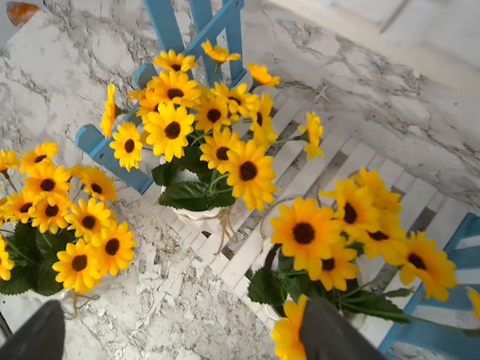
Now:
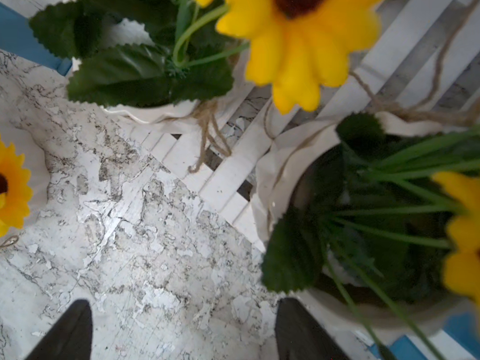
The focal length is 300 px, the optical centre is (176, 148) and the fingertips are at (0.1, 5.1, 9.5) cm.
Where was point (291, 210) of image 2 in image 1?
[263, 268]
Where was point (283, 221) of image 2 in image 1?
[260, 272]
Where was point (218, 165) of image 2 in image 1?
[232, 256]
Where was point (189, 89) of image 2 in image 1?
[216, 203]
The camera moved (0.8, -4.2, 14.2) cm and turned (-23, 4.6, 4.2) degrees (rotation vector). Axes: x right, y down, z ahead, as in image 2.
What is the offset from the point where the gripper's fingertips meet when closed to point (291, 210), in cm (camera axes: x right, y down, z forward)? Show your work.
In image 1: (263, 268)
Lens distortion: small, but non-square pixels can throw off triangulation
Depth ≈ 12.5 cm
Right of the camera ≈ 4.8 cm
Down from the camera ≈ 2.4 cm
Offset = (right, down, depth) − fingertips = (4.8, 2.4, 12.5) − (0.1, 5.1, 9.5) = (4.7, -2.7, 3.0) cm
Between the fingers? no
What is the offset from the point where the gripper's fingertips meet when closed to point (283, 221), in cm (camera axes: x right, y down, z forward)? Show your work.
In image 1: (260, 272)
Lens distortion: small, but non-square pixels can throw off triangulation
Depth ≈ 11.9 cm
Right of the camera ≈ 4.2 cm
Down from the camera ≈ 2.7 cm
Offset = (right, down, depth) − fingertips = (4.2, 2.7, 11.9) − (0.1, 5.1, 9.5) = (4.1, -2.4, 2.4) cm
Between the fingers? no
